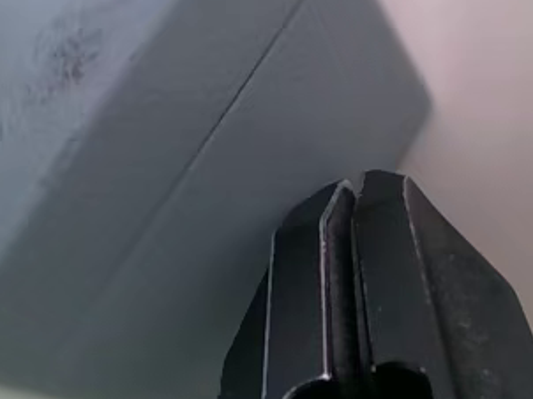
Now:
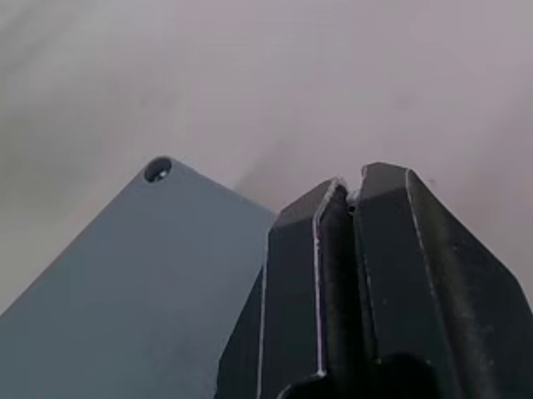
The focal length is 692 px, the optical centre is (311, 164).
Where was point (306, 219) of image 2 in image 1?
on the gripper
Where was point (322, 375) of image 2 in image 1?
on the gripper
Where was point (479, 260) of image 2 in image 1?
on the gripper
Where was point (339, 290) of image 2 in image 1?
on the gripper
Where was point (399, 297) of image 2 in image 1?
on the gripper
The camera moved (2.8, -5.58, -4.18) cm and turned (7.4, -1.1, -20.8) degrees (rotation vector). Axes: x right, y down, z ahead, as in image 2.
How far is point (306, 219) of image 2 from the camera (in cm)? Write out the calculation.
Match in image 1: it moves with the camera, so can't triangulate
Depth by eye ≈ 8.0 cm
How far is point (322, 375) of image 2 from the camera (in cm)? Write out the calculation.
Match in image 1: it moves with the camera, so can't triangulate
Depth by eye ≈ 6.1 cm
